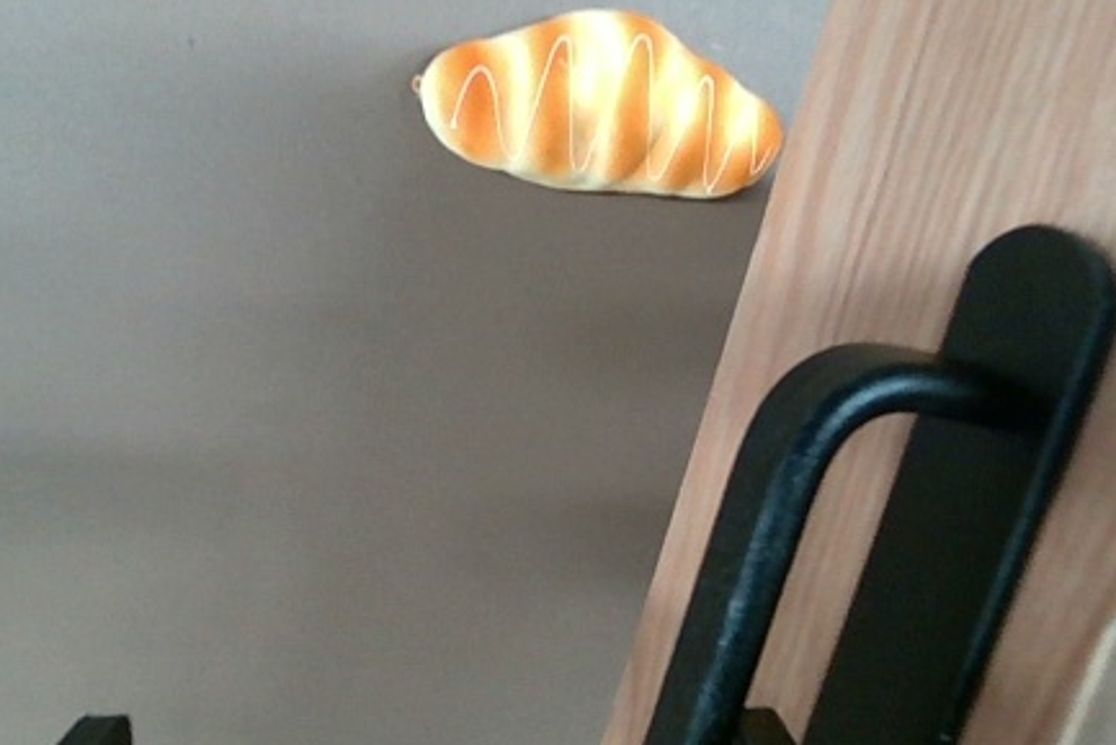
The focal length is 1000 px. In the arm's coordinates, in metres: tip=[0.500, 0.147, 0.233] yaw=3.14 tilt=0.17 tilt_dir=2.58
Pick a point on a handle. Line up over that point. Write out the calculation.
Handle: pixel (777, 480)
Where the gripper would land: (370, 346)
Gap right in the image ≈ 0.046 m
Gap up in the image ≈ 0.043 m, after correcting for the viewing angle (in raw pixels, the point is below the landing spot)
Image right, in the arm's axes = (cos(yaw), sin(yaw)) = (cos(3.14), sin(3.14)) = (-1.000, 0.002)
Image up, in the arm's axes = (-sin(yaw), cos(yaw)) = (-0.002, -1.000)
Move = gap right × image right + gap up × image up = 0.046 × (-1.000, 0.002) + 0.043 × (-0.002, -1.000) = (-0.046, -0.043) m
Goal = tip + move = (0.500, 0.147) + (-0.046, -0.043) = (0.454, 0.104) m
Length of the move = √((-0.046)² + (-0.043)²) = 0.063 m
Lined up already (within 0.02 m)? 0.063 ≥ 0.02, so no
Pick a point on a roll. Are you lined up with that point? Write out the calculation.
Roll: pixel (604, 101)
Where the gripper would land: (370, 346)
Gap right in the image ≈ 0.082 m
Gap up in the image ≈ 0.090 m
Image right, in the arm's axes = (cos(yaw), sin(yaw)) = (cos(3.14), sin(3.14)) = (-1.000, 0.002)
Image up, in the arm's axes = (-sin(yaw), cos(yaw)) = (-0.002, -1.000)
Move = gap right × image right + gap up × image up = 0.082 × (-1.000, 0.002) + 0.090 × (-0.002, -1.000) = (-0.082, -0.090) m
Goal = tip + move = (0.500, 0.147) + (-0.082, -0.090) = (0.418, 0.057) m
Length of the move = √((-0.082)² + (-0.090)²) = 0.122 m
Lined up (within 0.02 m)? 0.122 ≥ 0.02, so no
